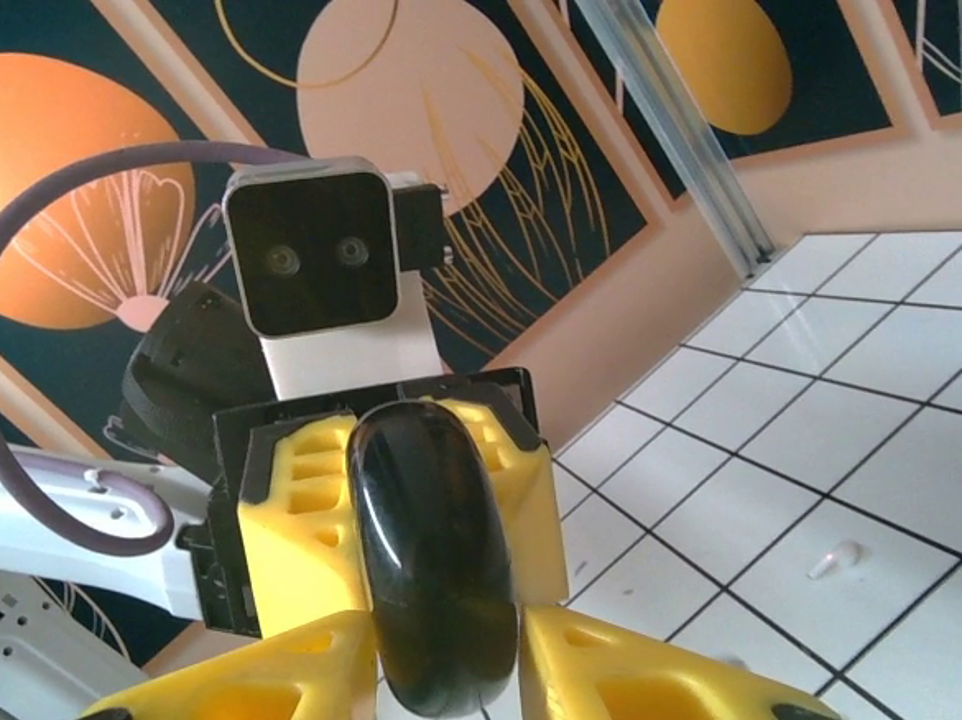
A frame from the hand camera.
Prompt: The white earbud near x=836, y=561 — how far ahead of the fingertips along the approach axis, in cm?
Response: about 26.3 centimetres

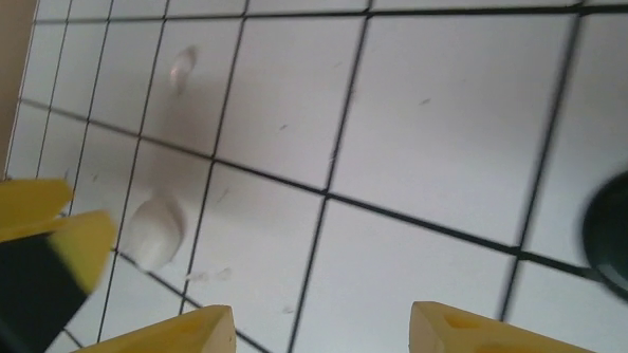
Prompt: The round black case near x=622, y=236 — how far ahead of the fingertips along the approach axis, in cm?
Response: about 4.4 centimetres

